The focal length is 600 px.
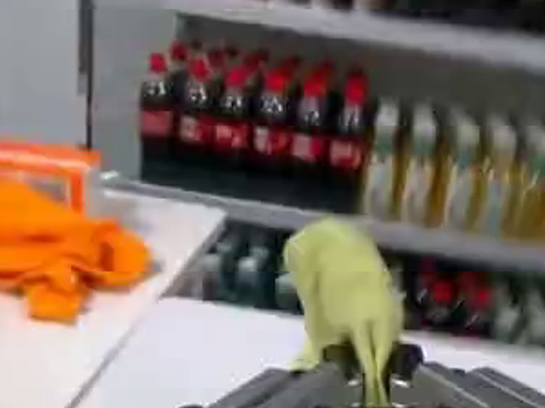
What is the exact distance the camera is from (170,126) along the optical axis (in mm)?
1143

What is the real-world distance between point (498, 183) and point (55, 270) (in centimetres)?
77.5

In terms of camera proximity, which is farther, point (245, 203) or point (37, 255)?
point (245, 203)

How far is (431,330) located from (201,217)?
0.533 m

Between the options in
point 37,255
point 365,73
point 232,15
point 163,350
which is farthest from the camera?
point 365,73

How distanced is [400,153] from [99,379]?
744mm

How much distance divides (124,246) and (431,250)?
0.603 metres

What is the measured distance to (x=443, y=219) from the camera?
1.097m

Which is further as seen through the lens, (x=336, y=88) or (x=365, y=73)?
(x=365, y=73)

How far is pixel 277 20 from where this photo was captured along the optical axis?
104.9cm

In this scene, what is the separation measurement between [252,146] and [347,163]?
17.9 centimetres

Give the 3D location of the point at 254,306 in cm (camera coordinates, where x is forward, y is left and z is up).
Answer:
(120.0, 3.3, -20.3)

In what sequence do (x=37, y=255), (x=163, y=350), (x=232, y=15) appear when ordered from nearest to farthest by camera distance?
(x=163, y=350) < (x=37, y=255) < (x=232, y=15)

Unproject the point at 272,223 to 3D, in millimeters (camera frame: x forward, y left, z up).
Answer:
(1129, -3, -35)

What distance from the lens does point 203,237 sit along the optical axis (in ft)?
2.646

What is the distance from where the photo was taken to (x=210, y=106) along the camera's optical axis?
1.123 m

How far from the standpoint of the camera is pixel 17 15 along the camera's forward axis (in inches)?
69.70

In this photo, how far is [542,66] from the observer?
989 millimetres

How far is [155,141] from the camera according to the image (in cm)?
115.6

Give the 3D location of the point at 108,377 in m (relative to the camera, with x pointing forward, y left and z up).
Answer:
(0.505, 0.132, -0.142)

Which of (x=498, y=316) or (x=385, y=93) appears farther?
(x=385, y=93)

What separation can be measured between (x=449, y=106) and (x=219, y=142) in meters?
0.532

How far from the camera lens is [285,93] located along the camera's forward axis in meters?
1.104
